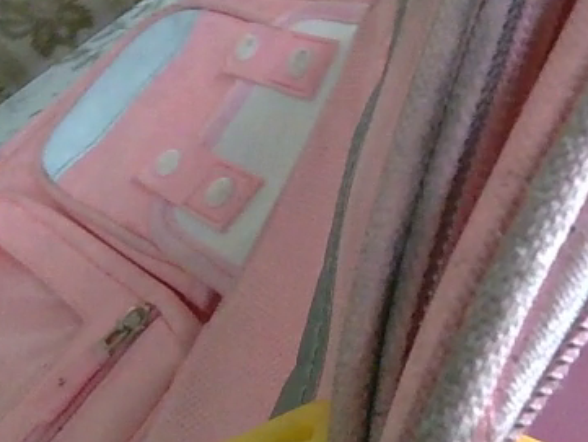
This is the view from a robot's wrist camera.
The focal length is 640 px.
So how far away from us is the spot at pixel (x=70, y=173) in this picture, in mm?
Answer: 280 mm
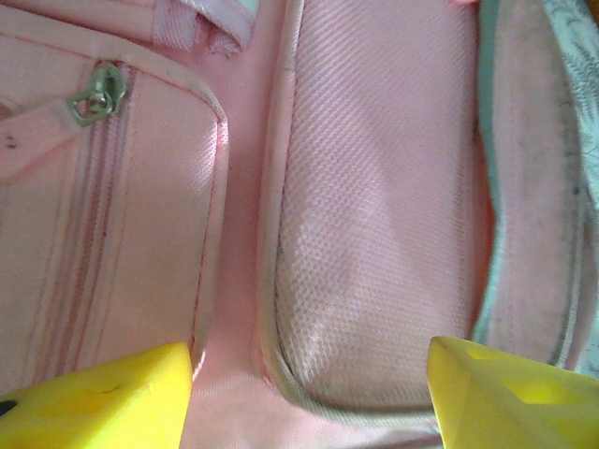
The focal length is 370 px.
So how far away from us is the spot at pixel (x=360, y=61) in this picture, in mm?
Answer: 129 mm
